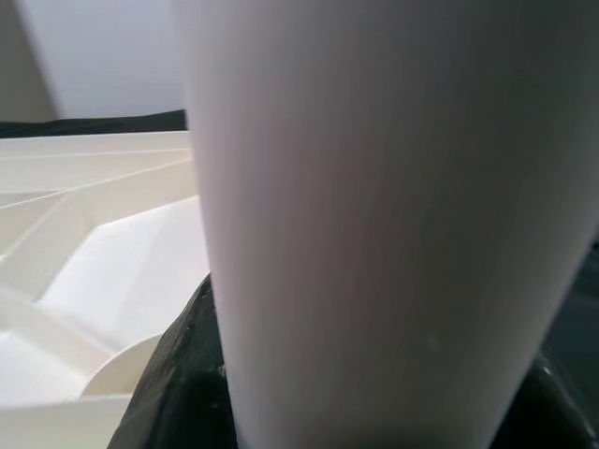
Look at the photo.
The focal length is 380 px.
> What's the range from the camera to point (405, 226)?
Roughly 0.047 meters.
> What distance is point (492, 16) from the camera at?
Roughly 0.040 meters.
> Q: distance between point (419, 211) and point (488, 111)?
Roughly 0.013 meters.
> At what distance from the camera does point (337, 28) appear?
Roughly 0.042 meters.
